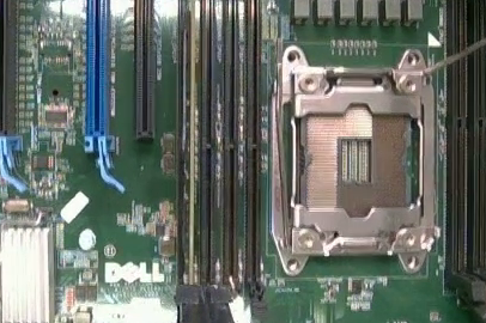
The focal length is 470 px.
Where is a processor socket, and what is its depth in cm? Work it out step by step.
Pixel: (354, 174)
Opposite edges: (353, 69), (355, 255)
Size in the image = √((355 - 353)² + (255 - 69)²) = 186 px
Physical size ≈ 8.5 cm
Depth = focal length · physical size / size in the image = 470 · 8.5 / 186 = 21.5 cm
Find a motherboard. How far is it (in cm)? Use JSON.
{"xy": [182, 95], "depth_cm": 21.3}
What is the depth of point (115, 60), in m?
0.213
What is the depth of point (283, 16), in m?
0.216
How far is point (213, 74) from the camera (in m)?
0.212
